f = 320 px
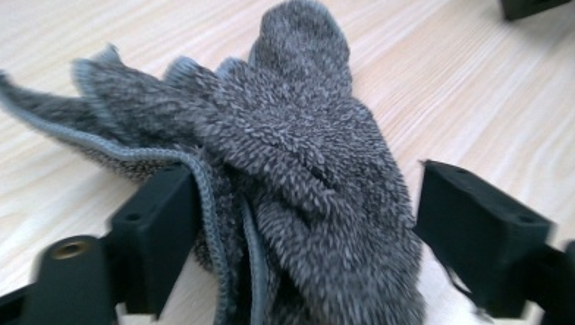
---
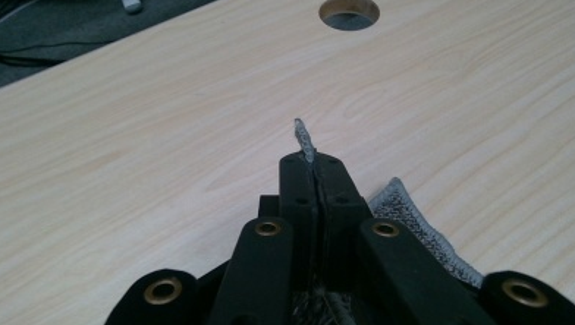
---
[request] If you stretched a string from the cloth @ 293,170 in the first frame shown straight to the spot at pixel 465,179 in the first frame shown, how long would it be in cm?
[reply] 4.8 cm.
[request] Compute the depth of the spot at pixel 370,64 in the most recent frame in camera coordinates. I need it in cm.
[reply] 23.4 cm.
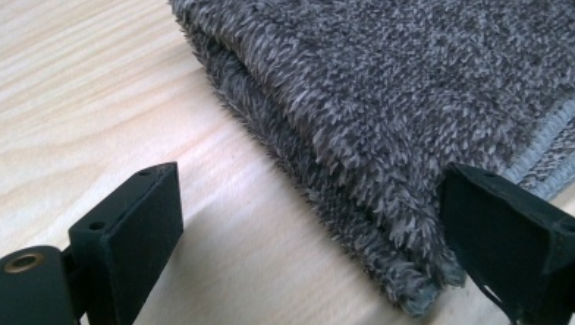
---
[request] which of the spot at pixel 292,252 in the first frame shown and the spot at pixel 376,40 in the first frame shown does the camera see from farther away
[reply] The spot at pixel 376,40 in the first frame shown.
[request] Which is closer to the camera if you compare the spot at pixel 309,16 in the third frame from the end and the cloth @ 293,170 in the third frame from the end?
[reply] The cloth @ 293,170 in the third frame from the end.
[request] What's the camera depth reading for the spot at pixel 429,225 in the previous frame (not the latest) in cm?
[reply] 16.7 cm.
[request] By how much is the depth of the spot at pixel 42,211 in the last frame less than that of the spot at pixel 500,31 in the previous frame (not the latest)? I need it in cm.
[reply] 13.9 cm.
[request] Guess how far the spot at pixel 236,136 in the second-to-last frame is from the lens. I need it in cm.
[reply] 20.6 cm.
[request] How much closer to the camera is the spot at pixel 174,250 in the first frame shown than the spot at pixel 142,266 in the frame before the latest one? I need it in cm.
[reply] 8.9 cm.
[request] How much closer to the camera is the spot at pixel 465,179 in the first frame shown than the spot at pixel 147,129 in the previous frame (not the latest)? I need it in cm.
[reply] 12.9 cm.
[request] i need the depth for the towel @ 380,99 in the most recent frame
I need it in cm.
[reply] 9.3 cm.
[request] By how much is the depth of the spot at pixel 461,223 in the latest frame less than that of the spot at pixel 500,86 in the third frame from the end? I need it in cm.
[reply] 13.3 cm.
